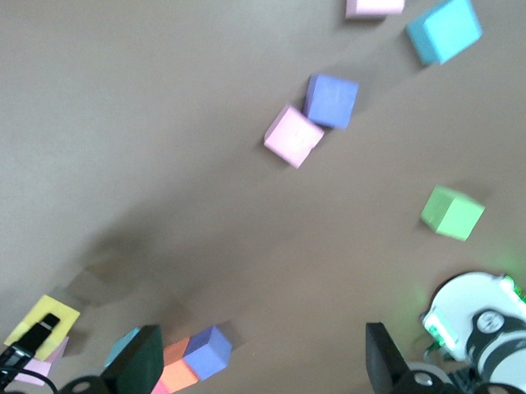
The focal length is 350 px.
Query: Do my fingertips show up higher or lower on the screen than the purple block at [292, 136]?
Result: lower
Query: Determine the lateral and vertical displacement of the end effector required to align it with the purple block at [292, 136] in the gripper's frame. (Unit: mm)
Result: right: 20 mm / up: 114 mm
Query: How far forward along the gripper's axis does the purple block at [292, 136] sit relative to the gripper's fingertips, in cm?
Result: 33.6 cm
